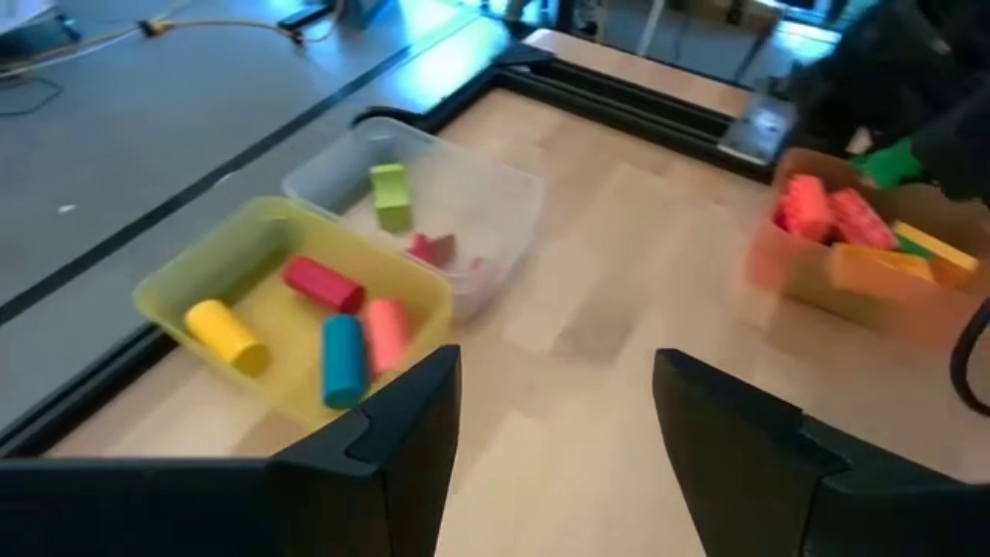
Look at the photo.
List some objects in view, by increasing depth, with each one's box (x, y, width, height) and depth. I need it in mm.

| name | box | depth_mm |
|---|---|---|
| blue cylinder | [322, 314, 46, 94] | 344 |
| yellow cylinder | [184, 300, 87, 76] | 357 |
| orange block | [828, 243, 106, 56] | 378 |
| clear plastic bin | [747, 149, 243, 199] | 379 |
| red block | [282, 257, 83, 57] | 390 |
| clear plastic bin | [135, 198, 317, 232] | 397 |
| red block | [407, 232, 29, 33] | 408 |
| red block | [829, 189, 70, 62] | 421 |
| green block | [376, 203, 37, 31] | 449 |
| clear plastic bin | [283, 118, 260, 201] | 460 |

